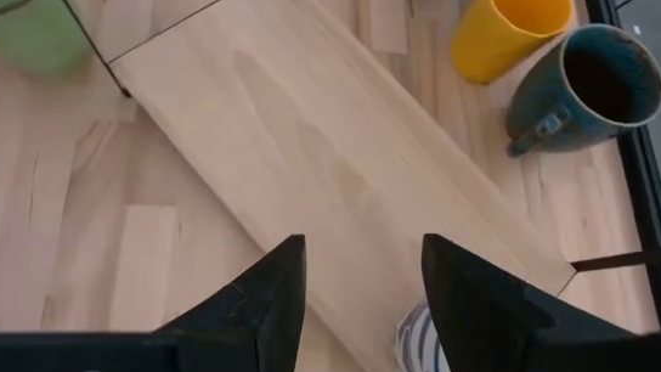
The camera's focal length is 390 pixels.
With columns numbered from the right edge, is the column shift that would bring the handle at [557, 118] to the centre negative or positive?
positive
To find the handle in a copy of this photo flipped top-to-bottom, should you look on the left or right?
right
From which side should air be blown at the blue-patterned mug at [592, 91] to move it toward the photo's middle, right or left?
right
